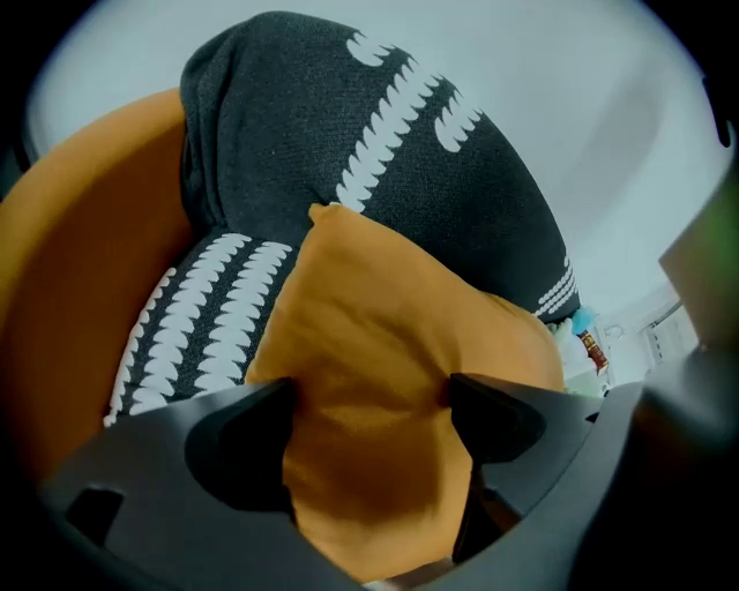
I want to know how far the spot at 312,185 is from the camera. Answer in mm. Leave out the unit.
186
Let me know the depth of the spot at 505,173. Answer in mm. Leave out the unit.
185
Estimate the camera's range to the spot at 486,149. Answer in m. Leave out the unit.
0.164
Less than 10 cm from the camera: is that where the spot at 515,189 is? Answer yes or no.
no
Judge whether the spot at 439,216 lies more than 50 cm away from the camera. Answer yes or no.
no
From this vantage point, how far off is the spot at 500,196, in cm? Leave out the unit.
20.9
